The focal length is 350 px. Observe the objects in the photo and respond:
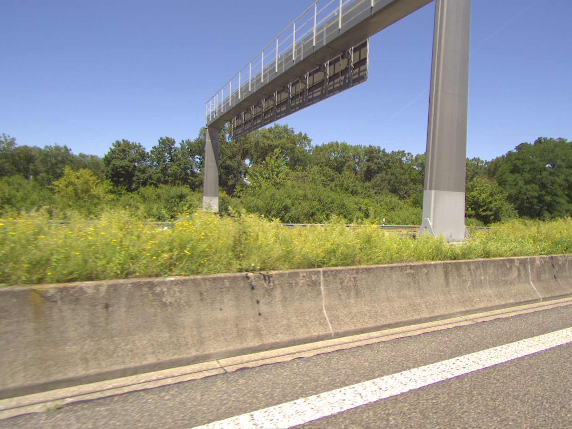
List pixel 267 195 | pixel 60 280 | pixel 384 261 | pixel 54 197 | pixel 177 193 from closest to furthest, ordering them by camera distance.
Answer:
pixel 60 280 < pixel 384 261 < pixel 54 197 < pixel 177 193 < pixel 267 195

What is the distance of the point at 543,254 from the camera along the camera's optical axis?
7449 millimetres

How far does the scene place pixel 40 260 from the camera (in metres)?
3.40

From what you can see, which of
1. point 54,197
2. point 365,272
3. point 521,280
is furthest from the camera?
point 54,197

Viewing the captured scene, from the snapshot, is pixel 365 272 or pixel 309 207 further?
pixel 309 207

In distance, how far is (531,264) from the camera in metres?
7.14

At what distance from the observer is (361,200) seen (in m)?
39.5

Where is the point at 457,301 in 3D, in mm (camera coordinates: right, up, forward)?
(2802, -1367, 5772)

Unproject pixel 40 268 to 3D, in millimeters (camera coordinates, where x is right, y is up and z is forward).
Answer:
(-2465, -520, 3517)

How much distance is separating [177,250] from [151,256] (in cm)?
30

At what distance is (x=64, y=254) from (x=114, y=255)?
472 millimetres

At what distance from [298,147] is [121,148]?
35920 mm

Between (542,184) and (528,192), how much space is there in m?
2.14

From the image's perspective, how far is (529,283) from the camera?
699cm

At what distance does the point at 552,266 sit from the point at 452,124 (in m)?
3.64

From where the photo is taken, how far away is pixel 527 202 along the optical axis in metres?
52.8

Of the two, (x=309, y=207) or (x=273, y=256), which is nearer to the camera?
(x=273, y=256)

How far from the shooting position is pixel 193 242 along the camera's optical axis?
439 cm

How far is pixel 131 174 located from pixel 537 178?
208 ft

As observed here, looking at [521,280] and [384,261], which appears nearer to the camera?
[384,261]

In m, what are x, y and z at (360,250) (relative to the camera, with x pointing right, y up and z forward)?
(1.13, -0.53, 5.36)

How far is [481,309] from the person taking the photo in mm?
5933

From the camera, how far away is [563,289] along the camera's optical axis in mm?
7438
